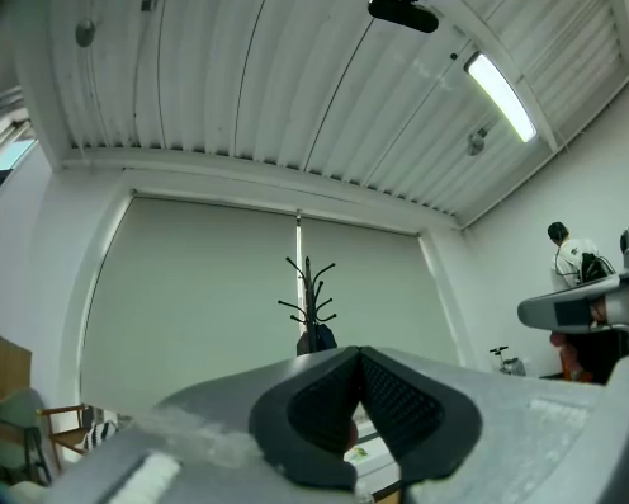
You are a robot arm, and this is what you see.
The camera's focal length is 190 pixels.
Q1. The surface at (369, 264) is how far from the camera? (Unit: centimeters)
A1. 191.9 cm.

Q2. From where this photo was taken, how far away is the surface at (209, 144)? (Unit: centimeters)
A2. I'd estimate 158.5 cm.

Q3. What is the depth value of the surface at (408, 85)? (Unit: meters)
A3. 1.094 m or so.

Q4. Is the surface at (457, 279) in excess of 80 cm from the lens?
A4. yep

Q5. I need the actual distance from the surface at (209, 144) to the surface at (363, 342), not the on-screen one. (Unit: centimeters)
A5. Close to 223.4 cm.

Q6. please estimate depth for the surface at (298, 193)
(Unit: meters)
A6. Looks like 1.883 m.

